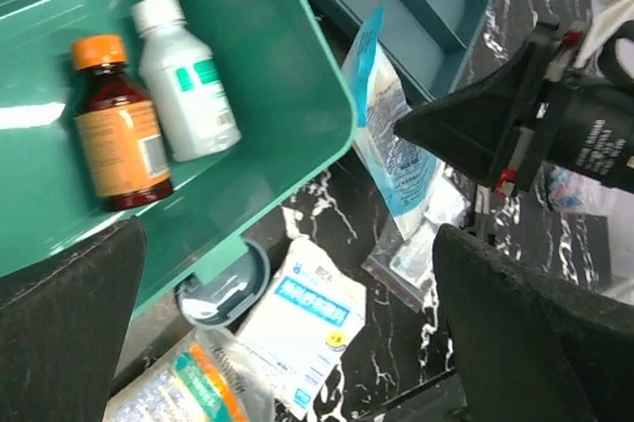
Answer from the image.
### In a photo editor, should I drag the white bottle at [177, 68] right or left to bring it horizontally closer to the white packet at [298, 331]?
right

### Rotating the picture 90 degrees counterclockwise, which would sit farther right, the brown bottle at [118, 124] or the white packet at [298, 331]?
the white packet

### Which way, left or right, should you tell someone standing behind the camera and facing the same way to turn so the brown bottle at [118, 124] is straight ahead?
left

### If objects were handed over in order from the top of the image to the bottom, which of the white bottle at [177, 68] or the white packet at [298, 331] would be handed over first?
the white bottle

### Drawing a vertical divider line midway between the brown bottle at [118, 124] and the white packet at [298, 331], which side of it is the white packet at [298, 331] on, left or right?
right

